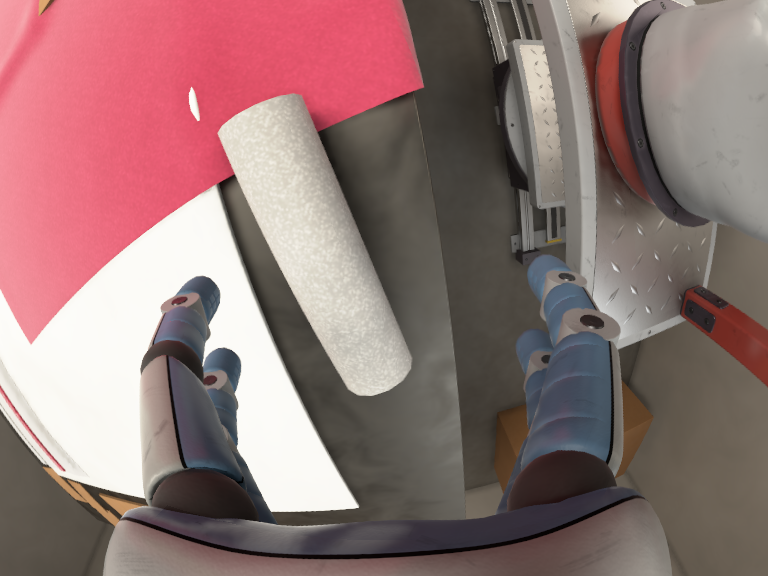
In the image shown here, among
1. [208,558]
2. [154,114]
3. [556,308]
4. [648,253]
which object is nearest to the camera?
[208,558]

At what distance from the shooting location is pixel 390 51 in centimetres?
17.3

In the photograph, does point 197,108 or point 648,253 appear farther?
point 648,253

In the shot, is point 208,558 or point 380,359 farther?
point 380,359

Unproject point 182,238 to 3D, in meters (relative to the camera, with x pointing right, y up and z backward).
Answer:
(-0.156, 0.038, -0.214)

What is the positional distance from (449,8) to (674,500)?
88.77 inches

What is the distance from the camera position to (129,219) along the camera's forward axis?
0.20 metres

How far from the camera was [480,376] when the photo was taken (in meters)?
1.22

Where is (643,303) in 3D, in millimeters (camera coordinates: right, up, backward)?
(244, -15, -233)

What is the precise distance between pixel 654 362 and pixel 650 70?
161.2cm

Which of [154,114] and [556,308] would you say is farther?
[154,114]

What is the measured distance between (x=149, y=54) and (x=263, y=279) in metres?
0.21

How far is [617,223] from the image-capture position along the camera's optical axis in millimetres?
201

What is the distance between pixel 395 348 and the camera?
0.22m

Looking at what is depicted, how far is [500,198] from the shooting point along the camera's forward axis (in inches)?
36.79

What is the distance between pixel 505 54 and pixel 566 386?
1.01 metres

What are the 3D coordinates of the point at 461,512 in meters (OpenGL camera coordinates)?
(0.123, -0.358, -0.415)

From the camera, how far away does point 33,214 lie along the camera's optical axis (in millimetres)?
183

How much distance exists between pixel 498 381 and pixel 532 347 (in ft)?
4.06

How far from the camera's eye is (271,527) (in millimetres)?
33

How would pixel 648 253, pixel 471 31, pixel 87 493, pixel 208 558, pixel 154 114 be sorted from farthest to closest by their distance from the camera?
pixel 471 31 → pixel 87 493 → pixel 648 253 → pixel 154 114 → pixel 208 558

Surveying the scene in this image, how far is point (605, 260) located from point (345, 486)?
1.236ft

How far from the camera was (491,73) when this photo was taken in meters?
0.77
